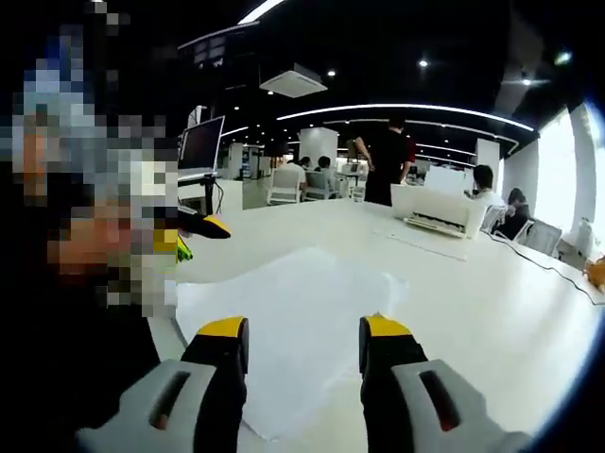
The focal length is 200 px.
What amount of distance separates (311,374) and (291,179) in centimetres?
286.9

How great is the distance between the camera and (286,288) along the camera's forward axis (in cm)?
27.5

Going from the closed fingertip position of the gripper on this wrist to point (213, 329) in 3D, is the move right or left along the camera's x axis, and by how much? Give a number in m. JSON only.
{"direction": "left", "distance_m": 0.056}

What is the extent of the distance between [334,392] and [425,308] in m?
0.19

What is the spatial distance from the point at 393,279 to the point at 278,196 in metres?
2.71

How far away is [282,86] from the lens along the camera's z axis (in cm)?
280.9

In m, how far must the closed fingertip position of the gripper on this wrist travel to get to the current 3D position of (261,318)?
0.11

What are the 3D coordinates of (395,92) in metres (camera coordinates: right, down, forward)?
(1.834, -2.745, 2.936)

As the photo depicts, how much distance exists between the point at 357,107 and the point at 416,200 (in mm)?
4086

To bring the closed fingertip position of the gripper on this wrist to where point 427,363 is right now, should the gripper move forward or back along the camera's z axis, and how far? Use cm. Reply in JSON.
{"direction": "back", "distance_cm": 8.1}

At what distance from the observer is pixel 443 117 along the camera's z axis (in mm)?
3316

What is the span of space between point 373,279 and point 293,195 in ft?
8.74

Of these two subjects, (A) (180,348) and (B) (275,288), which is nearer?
(A) (180,348)

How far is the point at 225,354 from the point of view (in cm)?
6.5

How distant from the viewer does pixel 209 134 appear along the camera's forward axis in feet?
2.35

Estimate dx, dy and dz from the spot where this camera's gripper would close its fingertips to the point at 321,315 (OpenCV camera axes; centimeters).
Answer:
(1.1, 4.9, 9.7)

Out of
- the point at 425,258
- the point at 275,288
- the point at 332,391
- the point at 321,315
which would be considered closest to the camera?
the point at 332,391

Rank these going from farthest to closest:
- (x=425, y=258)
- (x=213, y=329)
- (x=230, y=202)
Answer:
(x=230, y=202) > (x=425, y=258) > (x=213, y=329)

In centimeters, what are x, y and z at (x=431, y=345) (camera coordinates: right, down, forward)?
(14.7, 13.3, 16.4)

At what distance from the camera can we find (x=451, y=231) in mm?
584

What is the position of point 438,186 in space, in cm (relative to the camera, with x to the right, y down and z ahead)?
(69.4, -22.4, 83.8)

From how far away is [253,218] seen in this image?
63.7 cm

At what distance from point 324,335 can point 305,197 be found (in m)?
3.03

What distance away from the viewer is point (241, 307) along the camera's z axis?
8.82 inches

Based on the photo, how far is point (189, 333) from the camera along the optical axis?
0.517 ft

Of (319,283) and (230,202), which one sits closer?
(319,283)

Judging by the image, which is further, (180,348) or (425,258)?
(425,258)
